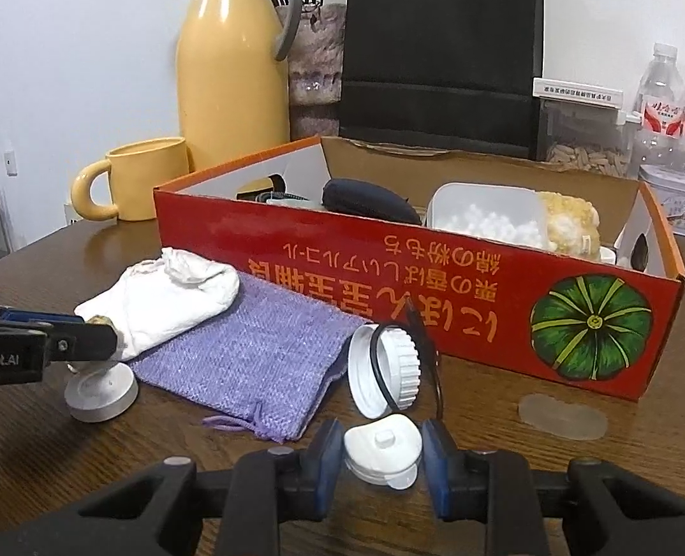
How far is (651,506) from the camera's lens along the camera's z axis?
0.209 feet

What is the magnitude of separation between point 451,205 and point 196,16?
42.4 centimetres

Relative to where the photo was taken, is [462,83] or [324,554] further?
[462,83]

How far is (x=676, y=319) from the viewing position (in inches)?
10.99

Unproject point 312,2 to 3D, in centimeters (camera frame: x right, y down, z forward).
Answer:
(-4.9, -38.0, 57.7)

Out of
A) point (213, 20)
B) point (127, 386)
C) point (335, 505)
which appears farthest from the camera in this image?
point (213, 20)

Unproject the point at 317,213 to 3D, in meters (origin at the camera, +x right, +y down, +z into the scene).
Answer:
(-0.014, -0.034, 0.252)

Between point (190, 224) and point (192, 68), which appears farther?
point (192, 68)

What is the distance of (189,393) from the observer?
0.217 metres

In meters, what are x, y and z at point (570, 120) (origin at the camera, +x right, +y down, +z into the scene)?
(0.255, -0.185, 0.479)

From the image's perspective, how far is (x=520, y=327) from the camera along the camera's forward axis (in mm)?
222

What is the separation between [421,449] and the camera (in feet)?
0.416

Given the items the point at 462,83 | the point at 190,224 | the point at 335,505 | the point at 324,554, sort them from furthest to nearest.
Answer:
the point at 462,83
the point at 190,224
the point at 335,505
the point at 324,554

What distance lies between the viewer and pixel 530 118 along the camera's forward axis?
50.8 cm

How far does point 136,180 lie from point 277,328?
332 mm

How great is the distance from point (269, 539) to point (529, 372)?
0.655ft

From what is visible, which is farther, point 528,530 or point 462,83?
point 462,83

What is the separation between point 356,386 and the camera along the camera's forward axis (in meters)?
0.213

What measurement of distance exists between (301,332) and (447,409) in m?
0.080

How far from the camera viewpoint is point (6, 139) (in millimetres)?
1312

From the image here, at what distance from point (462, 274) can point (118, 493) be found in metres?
0.186

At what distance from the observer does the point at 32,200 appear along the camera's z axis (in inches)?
52.87

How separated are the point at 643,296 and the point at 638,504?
14.6cm
